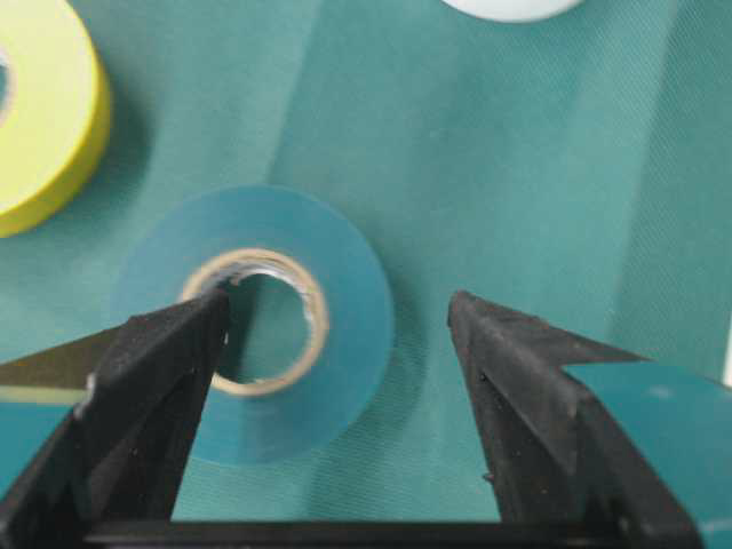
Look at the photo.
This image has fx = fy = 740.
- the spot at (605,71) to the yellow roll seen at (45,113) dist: 0.16 metres
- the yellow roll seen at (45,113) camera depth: 0.19 metres
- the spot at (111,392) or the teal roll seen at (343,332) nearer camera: the spot at (111,392)
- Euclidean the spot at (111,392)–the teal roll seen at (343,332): 0.10 metres
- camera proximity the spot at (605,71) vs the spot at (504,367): the spot at (504,367)
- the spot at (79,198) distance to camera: 0.20 metres
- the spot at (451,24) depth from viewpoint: 0.23 metres
